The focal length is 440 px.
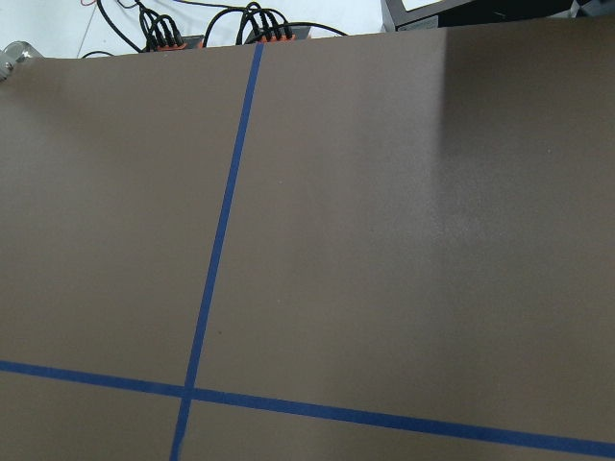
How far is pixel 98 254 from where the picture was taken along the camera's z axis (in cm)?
47.1

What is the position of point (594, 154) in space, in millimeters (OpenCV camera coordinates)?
(251, -66, 387)

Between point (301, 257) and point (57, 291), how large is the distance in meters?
0.27

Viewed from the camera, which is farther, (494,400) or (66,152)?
(66,152)

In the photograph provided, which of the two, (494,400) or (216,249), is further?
(216,249)

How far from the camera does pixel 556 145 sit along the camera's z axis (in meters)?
0.40

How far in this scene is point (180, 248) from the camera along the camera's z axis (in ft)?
1.48

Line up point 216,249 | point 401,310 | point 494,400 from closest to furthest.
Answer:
point 494,400, point 401,310, point 216,249

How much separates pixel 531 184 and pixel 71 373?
46.6 cm

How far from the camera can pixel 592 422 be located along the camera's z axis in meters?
0.32

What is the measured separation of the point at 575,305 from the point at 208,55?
0.46 meters

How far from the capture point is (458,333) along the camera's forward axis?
0.36 meters

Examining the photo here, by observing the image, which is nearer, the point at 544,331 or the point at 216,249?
the point at 544,331

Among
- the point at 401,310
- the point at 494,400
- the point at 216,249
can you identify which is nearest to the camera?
the point at 494,400

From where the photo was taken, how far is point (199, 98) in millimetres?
510

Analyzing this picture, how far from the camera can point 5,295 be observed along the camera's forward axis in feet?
1.58

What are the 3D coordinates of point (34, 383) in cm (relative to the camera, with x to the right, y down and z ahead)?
(-27.1, 15.3, 43.7)

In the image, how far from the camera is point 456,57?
45.1cm

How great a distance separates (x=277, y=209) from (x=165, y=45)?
382 mm

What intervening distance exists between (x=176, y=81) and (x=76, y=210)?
0.621 feet

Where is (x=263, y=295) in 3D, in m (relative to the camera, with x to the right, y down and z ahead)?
(-0.041, 0.062, 0.414)

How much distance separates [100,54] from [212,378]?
23.67 inches

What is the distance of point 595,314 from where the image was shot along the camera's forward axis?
34.7cm
